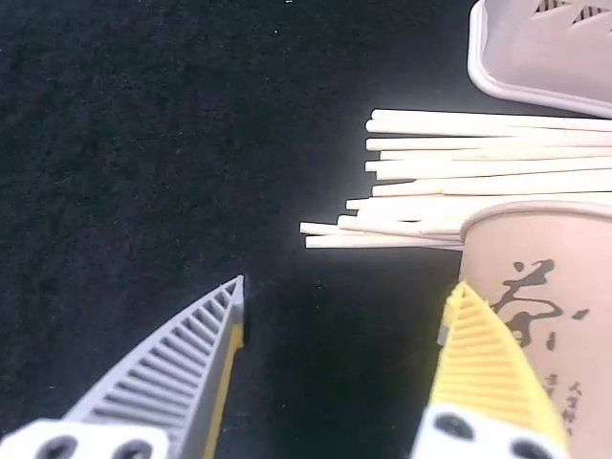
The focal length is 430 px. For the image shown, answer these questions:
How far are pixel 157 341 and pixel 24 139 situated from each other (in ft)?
0.49

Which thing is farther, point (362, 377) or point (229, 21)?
point (229, 21)

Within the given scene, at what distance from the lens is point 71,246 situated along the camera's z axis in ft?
0.59

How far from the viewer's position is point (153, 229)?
18.3cm

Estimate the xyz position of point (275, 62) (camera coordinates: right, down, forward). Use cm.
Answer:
(-1.0, -8.1, 22.0)

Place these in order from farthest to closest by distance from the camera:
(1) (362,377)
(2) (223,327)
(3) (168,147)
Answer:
1. (3) (168,147)
2. (1) (362,377)
3. (2) (223,327)

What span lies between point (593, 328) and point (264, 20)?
201 mm

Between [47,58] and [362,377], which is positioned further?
[47,58]

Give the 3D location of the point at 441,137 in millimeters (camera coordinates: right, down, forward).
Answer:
(66, -39, 197)

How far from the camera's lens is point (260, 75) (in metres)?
0.22

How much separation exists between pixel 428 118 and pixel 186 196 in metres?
0.11

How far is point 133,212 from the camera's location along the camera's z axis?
0.19 metres

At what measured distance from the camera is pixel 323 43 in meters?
0.23

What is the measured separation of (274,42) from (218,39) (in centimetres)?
2.9

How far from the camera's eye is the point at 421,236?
0.18 m

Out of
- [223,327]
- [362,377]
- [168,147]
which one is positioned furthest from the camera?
[168,147]

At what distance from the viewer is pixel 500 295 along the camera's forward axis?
13.6cm

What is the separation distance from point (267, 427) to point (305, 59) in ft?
0.56

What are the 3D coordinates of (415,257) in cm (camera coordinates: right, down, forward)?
(5.0, 1.4, 18.2)

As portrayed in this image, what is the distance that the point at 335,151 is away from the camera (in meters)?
0.20

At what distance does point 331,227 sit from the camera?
18.3 centimetres

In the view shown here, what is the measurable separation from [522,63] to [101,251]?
20.2 centimetres

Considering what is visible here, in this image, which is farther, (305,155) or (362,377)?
(305,155)
